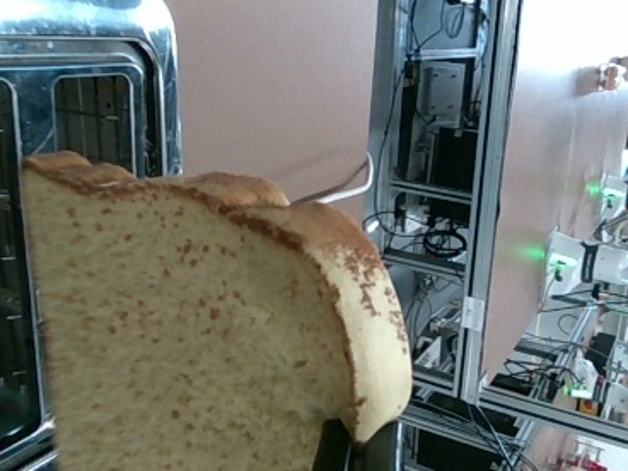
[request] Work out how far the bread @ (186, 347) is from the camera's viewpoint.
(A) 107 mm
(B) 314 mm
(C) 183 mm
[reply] C
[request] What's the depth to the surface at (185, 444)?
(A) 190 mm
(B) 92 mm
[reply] A
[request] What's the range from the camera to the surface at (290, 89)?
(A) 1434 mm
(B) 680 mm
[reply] B
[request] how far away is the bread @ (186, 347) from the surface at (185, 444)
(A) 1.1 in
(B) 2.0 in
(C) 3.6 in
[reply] A
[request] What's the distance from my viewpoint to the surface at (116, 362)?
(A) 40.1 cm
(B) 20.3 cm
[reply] B
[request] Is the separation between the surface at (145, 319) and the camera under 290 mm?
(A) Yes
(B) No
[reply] A
